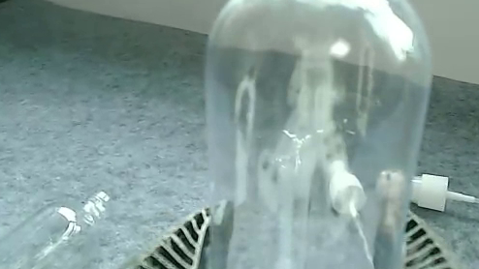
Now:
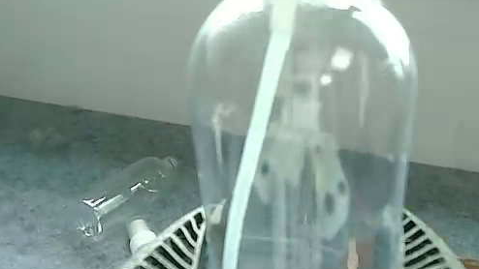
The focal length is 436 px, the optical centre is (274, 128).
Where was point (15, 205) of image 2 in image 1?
[217, 133]
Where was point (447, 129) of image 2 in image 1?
out of view
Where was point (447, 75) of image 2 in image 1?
out of view
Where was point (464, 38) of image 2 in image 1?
out of view
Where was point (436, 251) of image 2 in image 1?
on the gripper
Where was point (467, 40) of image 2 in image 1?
out of view
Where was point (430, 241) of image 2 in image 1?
on the gripper
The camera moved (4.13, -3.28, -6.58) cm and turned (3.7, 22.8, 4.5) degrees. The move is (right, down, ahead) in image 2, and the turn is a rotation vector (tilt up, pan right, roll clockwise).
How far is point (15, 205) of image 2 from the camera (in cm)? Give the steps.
Match in image 1: (217, 133)
Lens distortion: small
Without the rotation = (217, 133) rotated by (-3.7, -22.8, -4.5) degrees = (21, 177)
Shift in y = 177 − 205 = -28 px
Pixels from centre = 177 − 128 = 49 px
Depth = (focal length × move down − pixels from centre × move ahead) ÷ shift = (436 × (-3.28) − 49 × (-6.58)) ÷ (-28) = (-1430.08 − (-322.42)) ÷ (-28) = -1107.66 ÷ (-28) = 39.6 cm
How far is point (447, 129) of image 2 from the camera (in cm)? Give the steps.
Match in image 1: out of view, so can't triangulate
Depth by eye ≈ 52.7 cm
